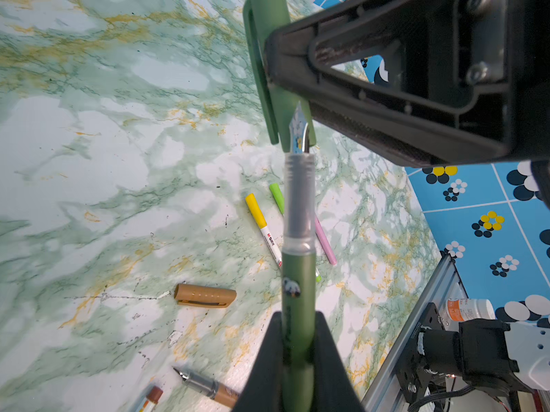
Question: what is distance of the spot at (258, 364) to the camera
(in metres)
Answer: 0.070 m

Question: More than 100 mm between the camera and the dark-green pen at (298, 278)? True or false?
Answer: false

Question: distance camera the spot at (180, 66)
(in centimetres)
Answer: 29.1 cm

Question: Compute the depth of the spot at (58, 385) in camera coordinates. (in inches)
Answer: 7.1 in

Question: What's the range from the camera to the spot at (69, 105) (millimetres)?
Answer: 219 mm

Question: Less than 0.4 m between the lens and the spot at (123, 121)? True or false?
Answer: true

